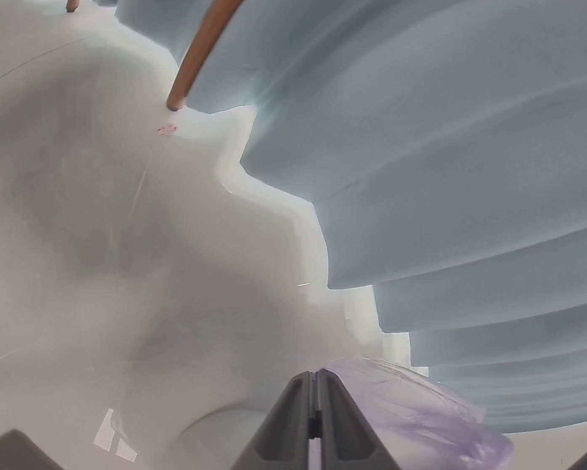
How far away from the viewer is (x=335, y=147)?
0.863ft

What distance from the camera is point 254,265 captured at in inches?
11.88

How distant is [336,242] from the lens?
13.05 inches

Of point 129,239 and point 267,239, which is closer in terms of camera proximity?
point 129,239

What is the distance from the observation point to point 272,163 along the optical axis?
11.60 inches

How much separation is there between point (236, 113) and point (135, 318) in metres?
0.340

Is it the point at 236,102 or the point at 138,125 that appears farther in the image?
the point at 236,102

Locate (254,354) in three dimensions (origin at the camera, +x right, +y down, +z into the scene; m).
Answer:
(-0.053, 0.152, 0.254)

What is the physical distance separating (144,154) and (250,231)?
0.176m

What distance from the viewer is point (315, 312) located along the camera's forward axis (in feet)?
1.170

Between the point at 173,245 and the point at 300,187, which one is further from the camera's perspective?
the point at 300,187

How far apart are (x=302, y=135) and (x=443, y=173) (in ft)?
0.538

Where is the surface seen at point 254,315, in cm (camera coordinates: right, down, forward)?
(-5.3, 10.6, 27.6)

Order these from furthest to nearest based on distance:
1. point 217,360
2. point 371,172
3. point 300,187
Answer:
point 300,187
point 371,172
point 217,360

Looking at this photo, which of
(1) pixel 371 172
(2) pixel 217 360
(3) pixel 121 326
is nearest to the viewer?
(3) pixel 121 326

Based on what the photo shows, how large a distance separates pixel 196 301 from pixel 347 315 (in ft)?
0.988

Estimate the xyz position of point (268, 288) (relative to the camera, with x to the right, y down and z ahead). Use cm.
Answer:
(-3.6, 7.6, 30.6)

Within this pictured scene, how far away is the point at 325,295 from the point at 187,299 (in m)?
0.246

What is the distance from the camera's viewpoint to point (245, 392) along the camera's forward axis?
0.737 feet

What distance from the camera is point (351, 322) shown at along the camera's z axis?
41.6 centimetres

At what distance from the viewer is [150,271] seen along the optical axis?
0.205 metres

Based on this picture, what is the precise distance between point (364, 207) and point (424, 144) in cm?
11.1

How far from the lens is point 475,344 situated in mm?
341
